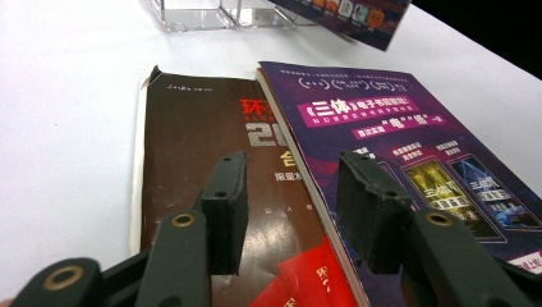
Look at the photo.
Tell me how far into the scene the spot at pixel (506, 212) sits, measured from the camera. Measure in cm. 19.1 cm
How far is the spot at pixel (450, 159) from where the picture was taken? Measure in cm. 21.9 cm
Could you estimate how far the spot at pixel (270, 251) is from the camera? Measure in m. 0.142 m
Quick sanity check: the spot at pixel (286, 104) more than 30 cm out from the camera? no
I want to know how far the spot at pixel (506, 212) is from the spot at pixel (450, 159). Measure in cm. 5.1 cm
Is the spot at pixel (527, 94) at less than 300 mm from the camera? no
